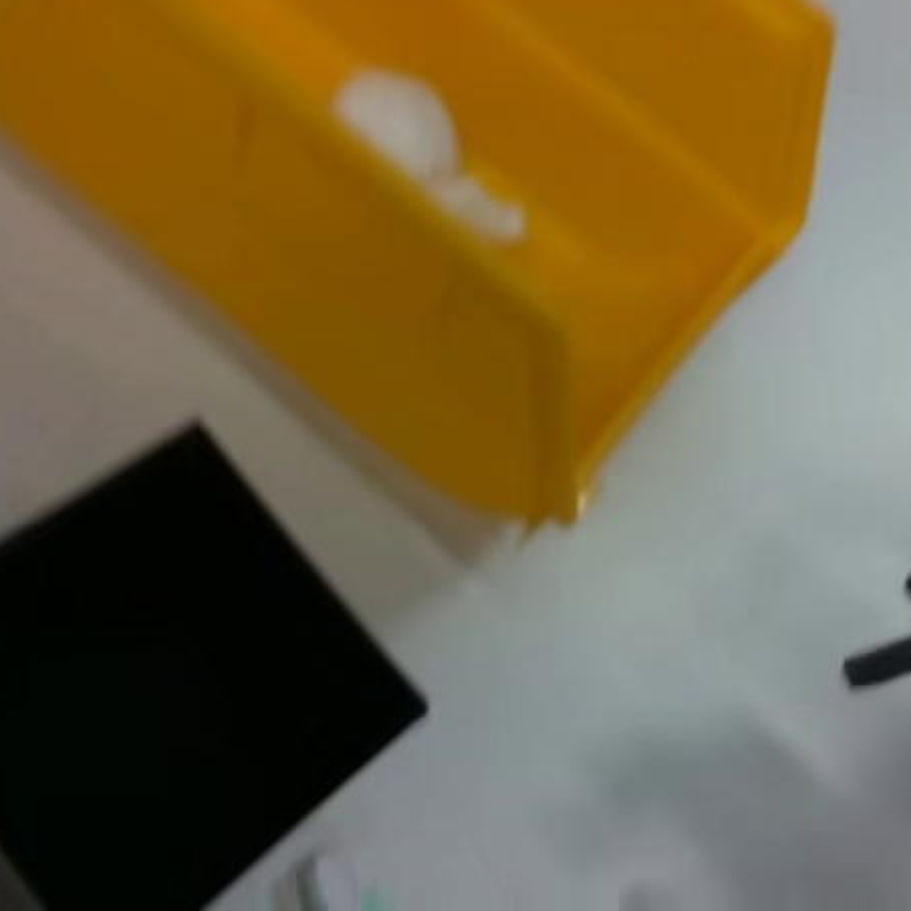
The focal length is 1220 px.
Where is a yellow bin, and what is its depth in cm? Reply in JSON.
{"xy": [448, 347], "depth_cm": 30.1}
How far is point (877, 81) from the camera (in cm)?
51.4
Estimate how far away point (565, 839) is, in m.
0.338
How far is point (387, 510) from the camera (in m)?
0.364
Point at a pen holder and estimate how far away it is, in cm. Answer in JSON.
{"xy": [142, 692], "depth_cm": 31.5}
